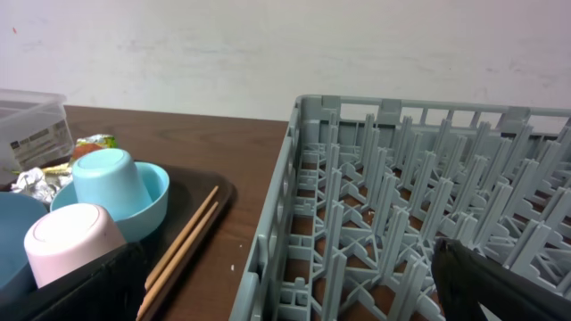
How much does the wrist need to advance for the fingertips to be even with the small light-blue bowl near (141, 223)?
17.1 cm

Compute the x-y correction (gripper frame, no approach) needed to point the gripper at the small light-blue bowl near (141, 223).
left by 14.8 cm, then down by 11.3 cm

